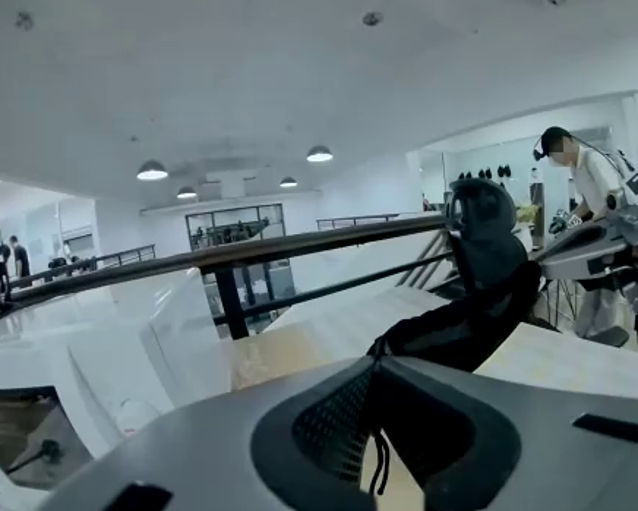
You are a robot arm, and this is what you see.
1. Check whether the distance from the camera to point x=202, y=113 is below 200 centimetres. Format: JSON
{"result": false}
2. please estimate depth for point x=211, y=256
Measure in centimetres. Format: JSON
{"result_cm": 70.6}
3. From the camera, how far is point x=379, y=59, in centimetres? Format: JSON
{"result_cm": 252.7}
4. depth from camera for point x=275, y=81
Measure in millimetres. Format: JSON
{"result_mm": 2961}
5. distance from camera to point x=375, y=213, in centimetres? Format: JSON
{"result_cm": 500.8}
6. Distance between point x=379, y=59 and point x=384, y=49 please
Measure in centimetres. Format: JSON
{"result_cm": 21.6}
